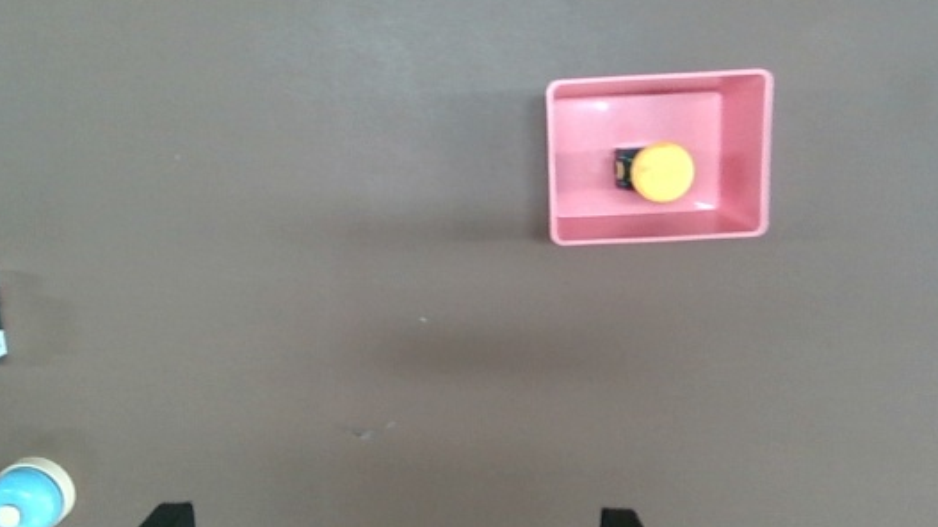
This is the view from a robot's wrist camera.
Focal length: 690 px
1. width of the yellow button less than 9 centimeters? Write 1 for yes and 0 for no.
1
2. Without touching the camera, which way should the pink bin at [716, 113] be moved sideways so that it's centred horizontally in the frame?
Left.
